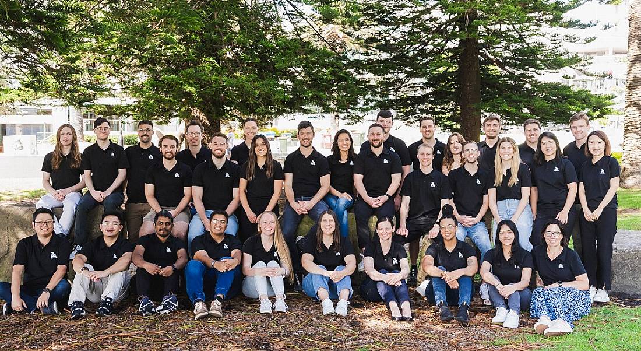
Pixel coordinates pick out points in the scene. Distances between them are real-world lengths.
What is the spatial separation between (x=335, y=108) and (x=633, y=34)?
7.59 meters

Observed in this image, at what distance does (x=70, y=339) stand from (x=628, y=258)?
5.57 metres

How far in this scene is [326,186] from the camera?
621cm

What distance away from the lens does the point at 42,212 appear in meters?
5.31

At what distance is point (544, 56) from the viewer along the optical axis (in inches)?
424

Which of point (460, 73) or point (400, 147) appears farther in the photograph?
point (460, 73)

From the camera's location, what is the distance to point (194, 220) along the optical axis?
597 cm

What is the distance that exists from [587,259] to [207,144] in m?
7.30

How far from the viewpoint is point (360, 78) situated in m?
11.2

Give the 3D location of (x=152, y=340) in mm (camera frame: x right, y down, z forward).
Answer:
(-1410, 1380, 4492)

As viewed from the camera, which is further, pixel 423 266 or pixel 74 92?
pixel 74 92

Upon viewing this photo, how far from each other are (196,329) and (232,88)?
16.0ft

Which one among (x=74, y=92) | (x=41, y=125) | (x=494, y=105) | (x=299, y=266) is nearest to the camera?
(x=299, y=266)

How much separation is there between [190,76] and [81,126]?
86.0 ft

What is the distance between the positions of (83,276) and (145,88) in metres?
4.45

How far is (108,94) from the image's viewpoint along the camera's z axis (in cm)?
950

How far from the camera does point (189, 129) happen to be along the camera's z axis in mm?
6664

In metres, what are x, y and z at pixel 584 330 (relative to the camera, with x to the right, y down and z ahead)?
(2.28, 1.34, 4.64)

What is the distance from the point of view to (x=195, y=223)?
594 cm

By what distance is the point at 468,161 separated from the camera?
19.4 feet

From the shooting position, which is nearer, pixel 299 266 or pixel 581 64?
pixel 299 266

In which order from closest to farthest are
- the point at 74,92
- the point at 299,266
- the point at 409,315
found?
the point at 409,315, the point at 299,266, the point at 74,92

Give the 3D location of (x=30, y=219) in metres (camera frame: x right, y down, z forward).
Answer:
(-3.38, 0.51, 6.24)
